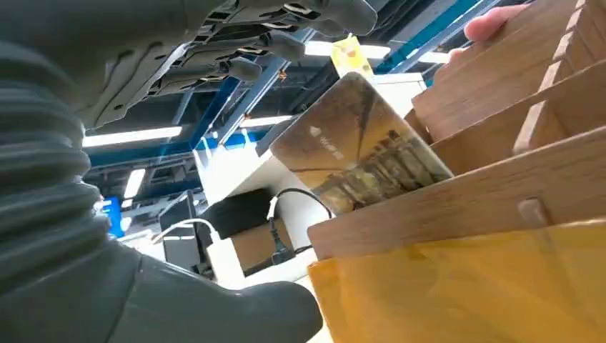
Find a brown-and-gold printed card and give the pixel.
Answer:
(357, 153)

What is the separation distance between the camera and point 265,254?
1.13 meters
